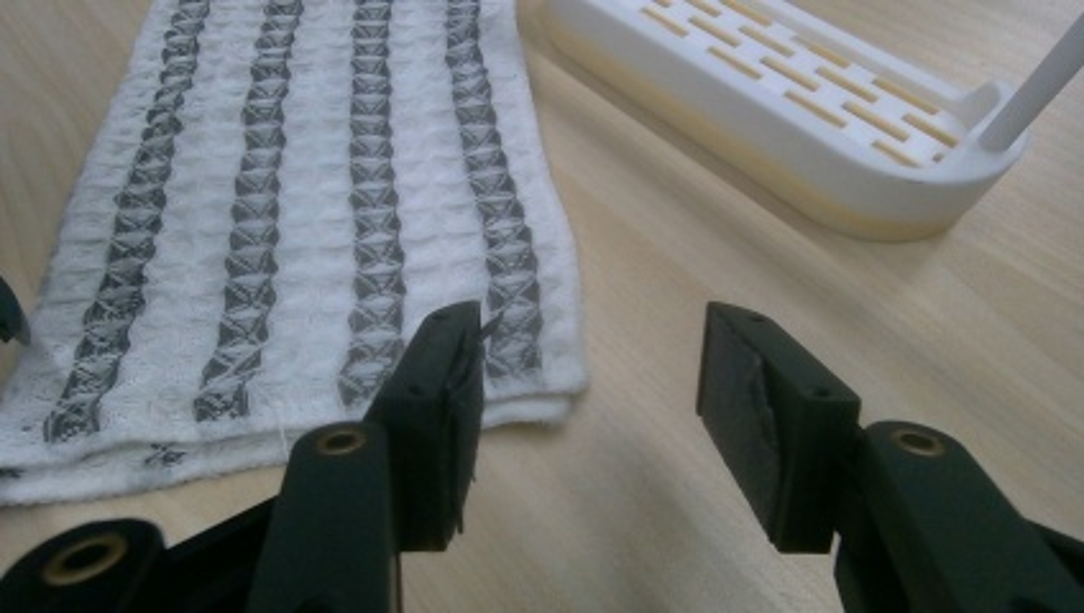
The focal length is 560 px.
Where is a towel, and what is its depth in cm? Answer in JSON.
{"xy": [318, 192], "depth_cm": 17.0}
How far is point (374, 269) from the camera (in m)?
0.156
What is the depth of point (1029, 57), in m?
0.207
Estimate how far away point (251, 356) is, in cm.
14.2
